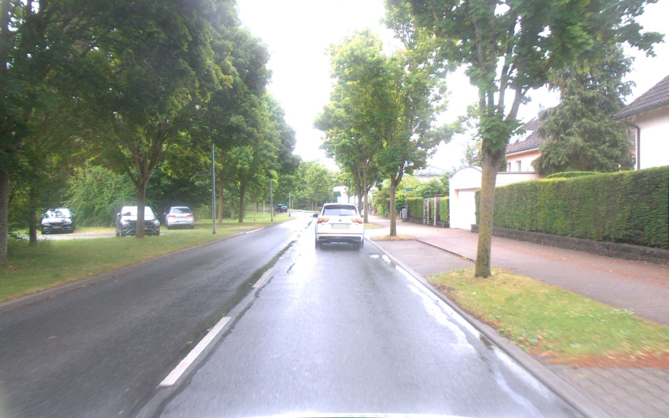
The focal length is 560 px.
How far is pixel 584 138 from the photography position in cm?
2921

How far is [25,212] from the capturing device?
16806 mm

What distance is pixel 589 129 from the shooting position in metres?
28.0

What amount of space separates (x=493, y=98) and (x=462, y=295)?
12.1 ft

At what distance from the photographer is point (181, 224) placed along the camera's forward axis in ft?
123

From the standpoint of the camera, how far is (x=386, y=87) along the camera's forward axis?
25.0 meters

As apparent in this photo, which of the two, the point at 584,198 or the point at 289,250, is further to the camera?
the point at 289,250

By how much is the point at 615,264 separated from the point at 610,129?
1737cm

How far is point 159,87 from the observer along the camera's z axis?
17164 millimetres

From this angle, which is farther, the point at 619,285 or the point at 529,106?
the point at 529,106

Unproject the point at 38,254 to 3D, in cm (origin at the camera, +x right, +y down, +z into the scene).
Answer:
(-888, 136, 1654)

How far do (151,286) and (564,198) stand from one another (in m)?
13.2

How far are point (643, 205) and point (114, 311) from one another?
11990mm

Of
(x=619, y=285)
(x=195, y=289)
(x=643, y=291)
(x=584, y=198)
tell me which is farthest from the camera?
(x=584, y=198)

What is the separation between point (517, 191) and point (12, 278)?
1796cm

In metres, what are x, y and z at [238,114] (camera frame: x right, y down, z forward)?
(-4.19, -3.60, 23.25)

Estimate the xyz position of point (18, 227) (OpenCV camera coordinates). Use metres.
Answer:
(-9.25, 0.60, 16.21)

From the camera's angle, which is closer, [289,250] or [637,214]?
[637,214]

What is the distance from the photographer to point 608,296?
8727 millimetres

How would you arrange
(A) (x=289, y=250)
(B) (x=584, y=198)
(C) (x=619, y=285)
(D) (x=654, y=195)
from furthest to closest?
(A) (x=289, y=250) → (B) (x=584, y=198) → (D) (x=654, y=195) → (C) (x=619, y=285)

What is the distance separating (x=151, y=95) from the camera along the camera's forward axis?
16.7 m

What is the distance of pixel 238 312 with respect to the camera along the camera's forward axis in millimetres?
8097

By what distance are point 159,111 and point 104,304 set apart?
33.2 ft
